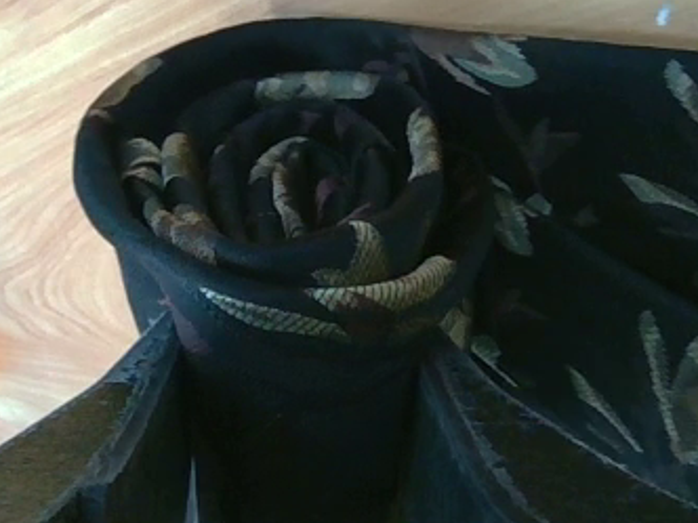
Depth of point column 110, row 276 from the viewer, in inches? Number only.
10.4
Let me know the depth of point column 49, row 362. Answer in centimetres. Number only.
32.0
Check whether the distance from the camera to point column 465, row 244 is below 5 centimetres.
nope
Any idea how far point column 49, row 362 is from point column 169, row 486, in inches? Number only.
8.8
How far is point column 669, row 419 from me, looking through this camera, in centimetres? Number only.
13.6
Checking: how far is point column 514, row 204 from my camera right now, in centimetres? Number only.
14.6
